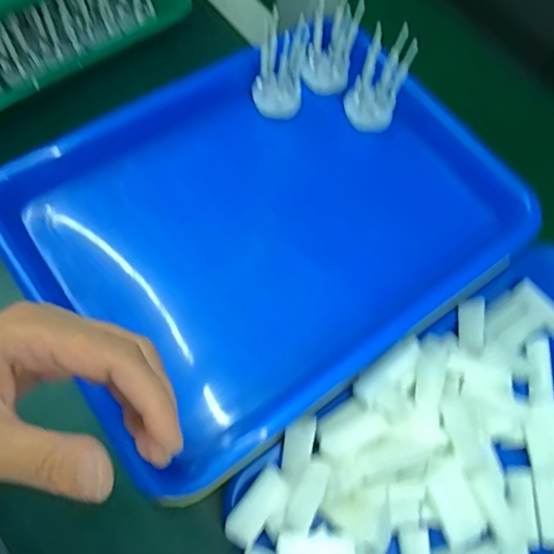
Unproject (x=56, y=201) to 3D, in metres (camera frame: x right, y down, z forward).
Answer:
(-0.161, -0.055, 0.371)

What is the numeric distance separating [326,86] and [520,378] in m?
0.280

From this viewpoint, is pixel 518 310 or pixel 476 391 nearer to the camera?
pixel 476 391

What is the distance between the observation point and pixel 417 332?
0.371 metres

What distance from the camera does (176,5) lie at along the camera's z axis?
0.492 m

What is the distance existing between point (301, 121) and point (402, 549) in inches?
12.92

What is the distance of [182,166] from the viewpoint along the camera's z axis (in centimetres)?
40.7

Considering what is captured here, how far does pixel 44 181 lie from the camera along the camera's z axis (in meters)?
0.361

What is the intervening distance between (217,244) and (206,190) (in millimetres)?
46

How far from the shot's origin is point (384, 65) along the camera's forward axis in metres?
0.389

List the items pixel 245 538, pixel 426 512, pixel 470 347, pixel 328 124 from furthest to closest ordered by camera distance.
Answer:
pixel 328 124, pixel 470 347, pixel 426 512, pixel 245 538

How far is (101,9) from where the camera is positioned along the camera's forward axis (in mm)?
471

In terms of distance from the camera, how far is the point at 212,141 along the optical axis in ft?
1.346

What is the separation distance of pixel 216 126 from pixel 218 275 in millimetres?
123

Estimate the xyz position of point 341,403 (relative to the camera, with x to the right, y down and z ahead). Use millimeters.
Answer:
(43, 85, 343)

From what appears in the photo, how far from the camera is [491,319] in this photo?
410 mm

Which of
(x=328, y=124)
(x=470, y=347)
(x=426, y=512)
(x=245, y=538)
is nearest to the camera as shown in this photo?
(x=245, y=538)

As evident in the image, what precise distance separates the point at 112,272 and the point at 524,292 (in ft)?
1.047

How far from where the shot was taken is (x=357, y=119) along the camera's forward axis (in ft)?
1.376

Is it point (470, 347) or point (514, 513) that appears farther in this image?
point (470, 347)

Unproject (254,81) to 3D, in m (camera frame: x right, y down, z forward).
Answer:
(-0.018, -0.155, 0.406)

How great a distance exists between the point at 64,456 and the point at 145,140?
26.3 centimetres

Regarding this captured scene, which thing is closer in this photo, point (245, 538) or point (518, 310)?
point (245, 538)
